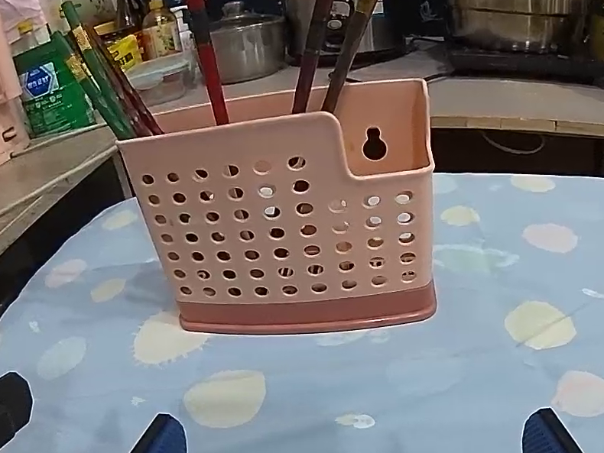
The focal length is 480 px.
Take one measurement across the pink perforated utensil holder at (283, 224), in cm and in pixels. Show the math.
Actual size ≈ 16.2 cm
Edge pixels: (270, 93), (294, 331)
Size in the image = sqrt((294 - 270)^2 + (331 - 93)^2) = 239 px
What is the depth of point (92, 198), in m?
0.576
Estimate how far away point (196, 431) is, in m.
0.260
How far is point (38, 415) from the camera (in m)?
0.273
